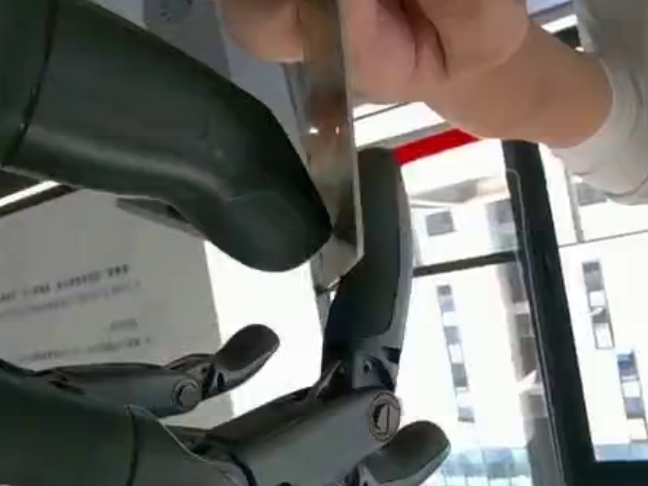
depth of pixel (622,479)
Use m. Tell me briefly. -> Along the camera's viewing axis, pixel (622,479) is 3.22m out.
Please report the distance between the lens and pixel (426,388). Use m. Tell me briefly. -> From the lens, pixel (426,388) is about 3.99m away.
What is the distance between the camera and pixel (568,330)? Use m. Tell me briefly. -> Pixel (568,330) lies at roughly 3.39m from the camera.
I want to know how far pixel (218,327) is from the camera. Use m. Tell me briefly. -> The photo places pixel (218,327) at a depth of 3.16m.
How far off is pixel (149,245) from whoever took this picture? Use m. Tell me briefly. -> The depth of pixel (149,245) is 3.38m.
